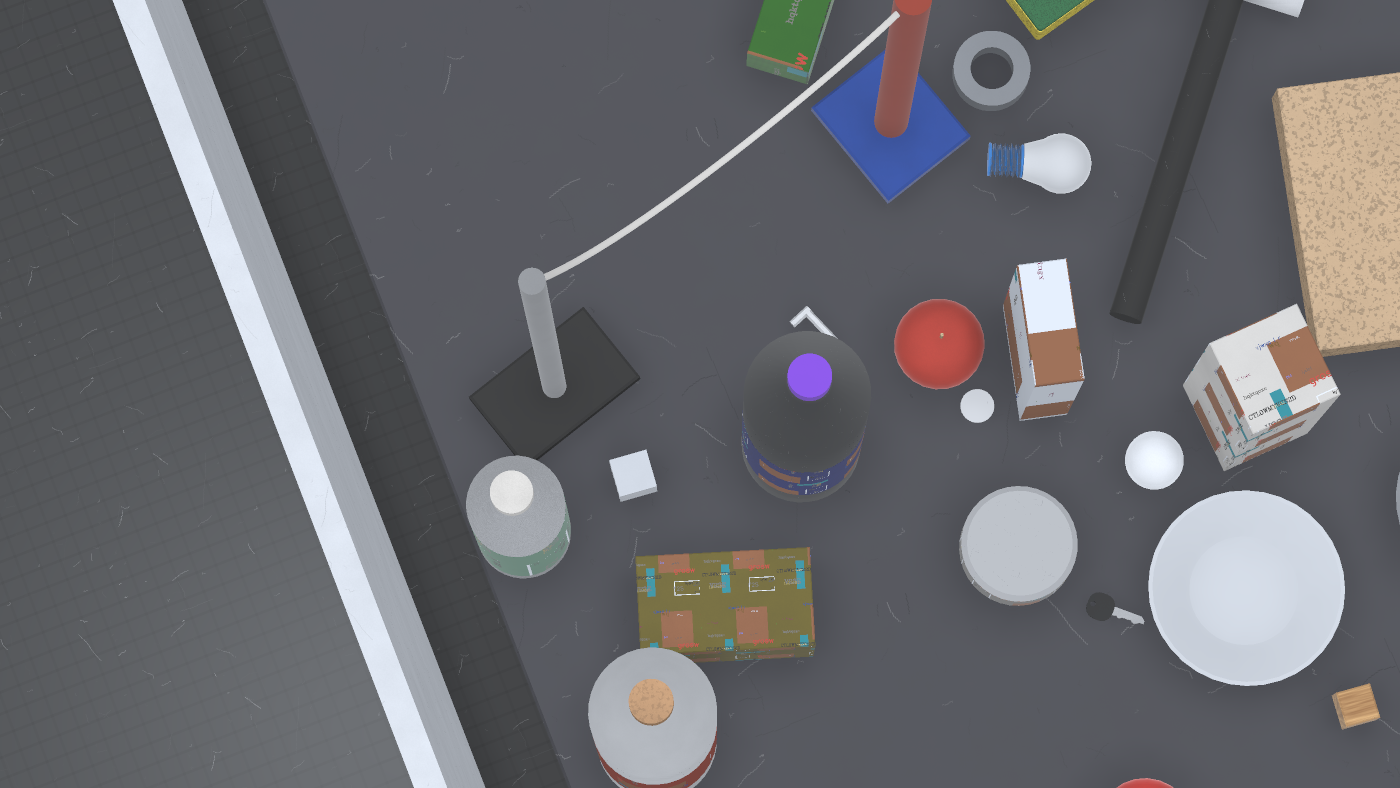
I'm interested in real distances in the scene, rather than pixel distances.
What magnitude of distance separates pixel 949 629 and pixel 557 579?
0.29m

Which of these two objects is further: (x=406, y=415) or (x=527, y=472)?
(x=406, y=415)

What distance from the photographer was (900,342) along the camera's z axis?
11.019ft

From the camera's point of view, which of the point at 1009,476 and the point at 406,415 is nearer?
the point at 1009,476

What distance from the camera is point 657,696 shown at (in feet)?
10.01

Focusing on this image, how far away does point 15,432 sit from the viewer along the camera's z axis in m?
4.23

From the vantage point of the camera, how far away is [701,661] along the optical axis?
11.024 ft

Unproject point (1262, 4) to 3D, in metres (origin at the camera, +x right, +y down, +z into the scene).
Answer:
(0.420, -0.291, 3.429)

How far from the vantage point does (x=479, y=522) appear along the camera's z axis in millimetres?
3222

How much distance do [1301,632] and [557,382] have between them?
0.57 metres

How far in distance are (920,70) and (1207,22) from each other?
0.22m

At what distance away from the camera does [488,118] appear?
343.3 cm

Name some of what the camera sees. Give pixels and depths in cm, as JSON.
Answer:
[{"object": "bottle", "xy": [519, 516], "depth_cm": 319.5}, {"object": "box", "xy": [1043, 339], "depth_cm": 323.8}]

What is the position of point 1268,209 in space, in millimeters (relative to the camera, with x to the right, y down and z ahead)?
(423, -137, 3420)

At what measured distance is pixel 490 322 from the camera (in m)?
3.41

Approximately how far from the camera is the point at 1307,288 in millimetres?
3381

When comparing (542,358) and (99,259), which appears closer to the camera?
(542,358)

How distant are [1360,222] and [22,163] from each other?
1.43m
